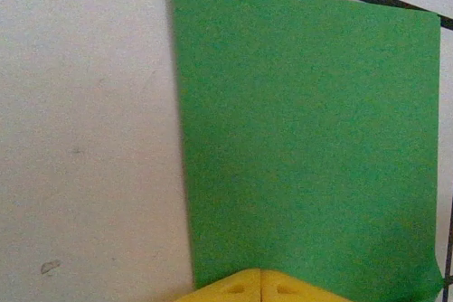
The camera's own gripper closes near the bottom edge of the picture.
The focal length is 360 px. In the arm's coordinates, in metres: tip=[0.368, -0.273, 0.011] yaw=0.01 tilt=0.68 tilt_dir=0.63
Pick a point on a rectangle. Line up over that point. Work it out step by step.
Rectangle: pixel (307, 129)
Where the gripper would land: (254, 287)
Error right in the image ≈ 0.017 m
Error up in the image ≈ 0.042 m
Image right, in the arm's axes = (cos(yaw), sin(yaw)) = (cos(0.01), sin(0.01)) = (1.000, 0.010)
Image up, in the arm's axes = (-sin(yaw), cos(yaw)) = (-0.010, 1.000)
Move = error right × image right + error up × image up = 0.017 × (1.000, 0.010) + 0.042 × (-0.010, 1.000) = (0.017, 0.042) m
Goal = tip + move = (0.368, -0.273) + (0.017, 0.042) = (0.385, -0.231) m
Distance to move = √(0.017² + 0.042²) = 0.045 m
Lined up to begin with (within 0.02 m)? 0.045 ≥ 0.02, so no
